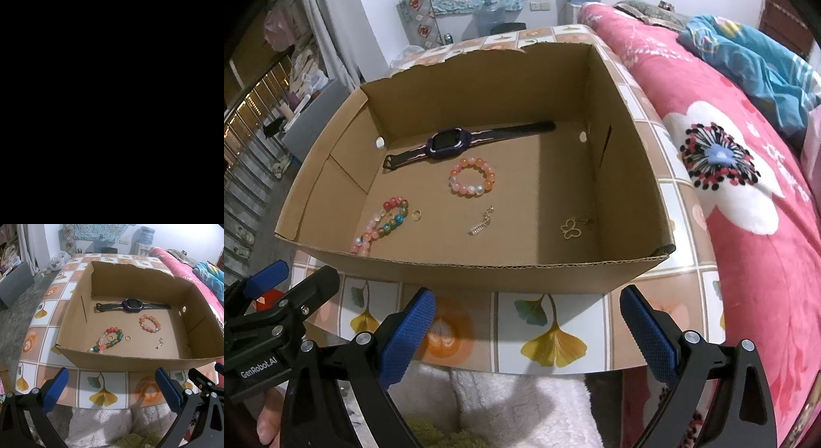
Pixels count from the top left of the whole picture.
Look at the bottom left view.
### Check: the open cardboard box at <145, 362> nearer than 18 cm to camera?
Yes.

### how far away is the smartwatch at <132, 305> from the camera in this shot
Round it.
28 cm.

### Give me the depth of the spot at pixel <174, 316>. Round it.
29 cm.

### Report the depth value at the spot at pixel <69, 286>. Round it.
33 cm.

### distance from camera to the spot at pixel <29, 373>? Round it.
18 cm.

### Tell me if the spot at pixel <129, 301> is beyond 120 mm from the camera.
Yes.

